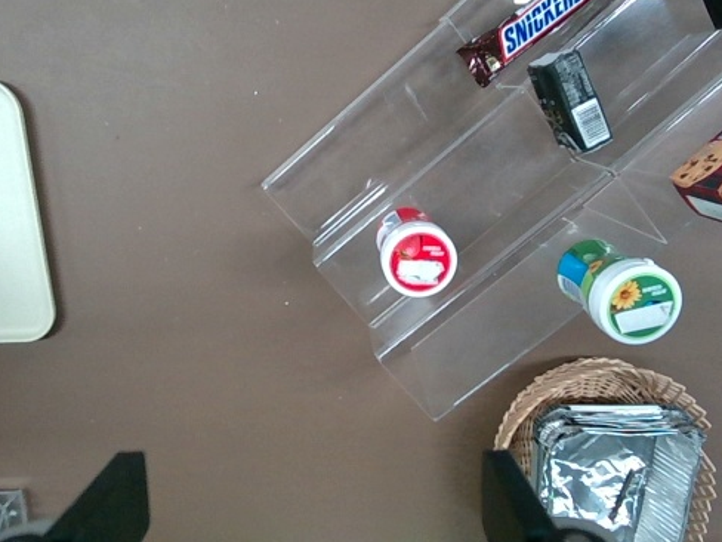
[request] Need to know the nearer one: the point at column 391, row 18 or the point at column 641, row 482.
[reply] The point at column 391, row 18
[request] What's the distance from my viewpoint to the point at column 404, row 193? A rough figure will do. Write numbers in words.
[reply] Fifty-seven centimetres
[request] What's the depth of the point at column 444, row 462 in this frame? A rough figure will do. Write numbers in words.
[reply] Sixty-seven centimetres
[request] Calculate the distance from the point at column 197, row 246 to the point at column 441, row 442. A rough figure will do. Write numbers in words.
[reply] Thirty-four centimetres
